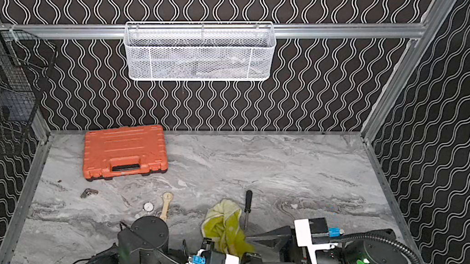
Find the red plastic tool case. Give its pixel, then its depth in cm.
(140, 150), 111.7 cm
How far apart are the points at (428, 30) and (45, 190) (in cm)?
120.5
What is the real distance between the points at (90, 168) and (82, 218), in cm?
16.0
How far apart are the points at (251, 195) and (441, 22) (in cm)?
69.4
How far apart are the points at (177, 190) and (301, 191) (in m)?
0.392
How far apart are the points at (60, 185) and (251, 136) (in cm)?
67.4
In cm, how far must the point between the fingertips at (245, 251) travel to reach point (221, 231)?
38.3
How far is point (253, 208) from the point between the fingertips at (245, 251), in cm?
47.4
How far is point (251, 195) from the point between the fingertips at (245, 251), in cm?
49.5
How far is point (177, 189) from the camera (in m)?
1.083
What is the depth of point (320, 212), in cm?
102.5
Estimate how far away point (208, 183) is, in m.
1.097
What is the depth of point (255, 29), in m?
0.927
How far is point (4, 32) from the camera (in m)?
0.930
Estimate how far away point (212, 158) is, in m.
1.162
